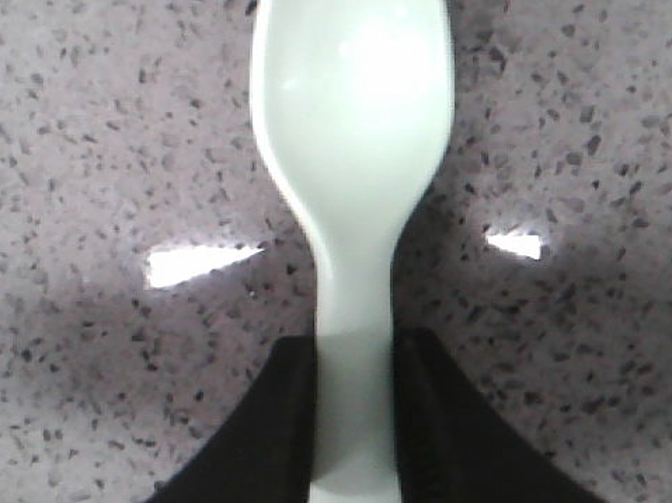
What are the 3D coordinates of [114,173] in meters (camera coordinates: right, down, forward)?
(-0.039, -0.014, 0.123)

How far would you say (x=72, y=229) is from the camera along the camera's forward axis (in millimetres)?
126

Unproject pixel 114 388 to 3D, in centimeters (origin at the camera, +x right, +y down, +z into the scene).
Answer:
(-4.1, 2.5, 13.2)

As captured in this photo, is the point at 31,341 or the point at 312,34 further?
the point at 31,341

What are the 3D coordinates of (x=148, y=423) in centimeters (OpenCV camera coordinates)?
(-3.5, 3.2, 13.3)

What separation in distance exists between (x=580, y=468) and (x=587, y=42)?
7.6 cm

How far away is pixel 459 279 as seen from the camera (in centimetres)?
12.3

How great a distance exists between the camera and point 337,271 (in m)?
0.115

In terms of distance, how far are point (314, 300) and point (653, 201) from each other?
6.1cm

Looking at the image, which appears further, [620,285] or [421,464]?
[620,285]

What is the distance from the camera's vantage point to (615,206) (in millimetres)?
118

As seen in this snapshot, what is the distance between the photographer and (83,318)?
129 millimetres

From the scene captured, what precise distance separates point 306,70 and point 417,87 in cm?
1.8

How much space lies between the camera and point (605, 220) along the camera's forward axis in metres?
0.119

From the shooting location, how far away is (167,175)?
0.400 feet

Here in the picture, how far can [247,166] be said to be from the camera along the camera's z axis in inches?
4.72

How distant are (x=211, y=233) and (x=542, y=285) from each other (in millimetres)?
59

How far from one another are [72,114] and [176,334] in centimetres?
4.3

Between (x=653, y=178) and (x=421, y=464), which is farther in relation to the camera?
(x=653, y=178)

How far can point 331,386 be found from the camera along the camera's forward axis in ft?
0.384

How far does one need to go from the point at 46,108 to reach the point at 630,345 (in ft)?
0.361
